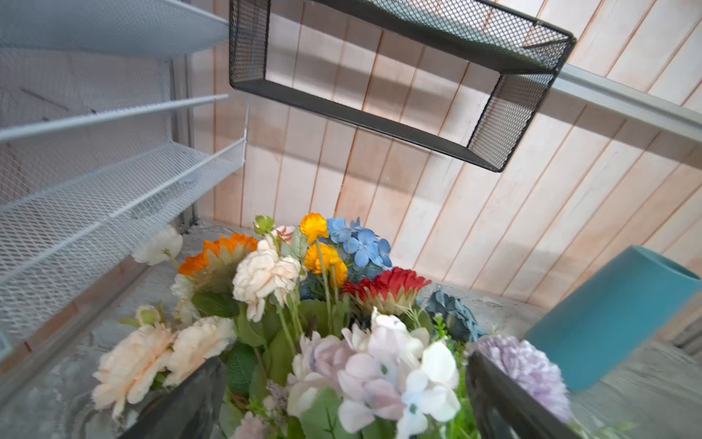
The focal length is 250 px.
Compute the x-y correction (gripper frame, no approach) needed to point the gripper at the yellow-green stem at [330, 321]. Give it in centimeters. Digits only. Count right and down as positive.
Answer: -1.3, +12.8
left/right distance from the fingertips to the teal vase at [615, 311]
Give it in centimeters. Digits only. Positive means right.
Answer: +37.2
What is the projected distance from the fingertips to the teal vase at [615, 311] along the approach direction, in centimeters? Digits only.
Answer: 18.3
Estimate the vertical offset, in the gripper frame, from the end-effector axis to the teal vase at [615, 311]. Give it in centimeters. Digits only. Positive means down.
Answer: +15.7
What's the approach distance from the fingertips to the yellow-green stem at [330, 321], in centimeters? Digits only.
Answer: 14.4
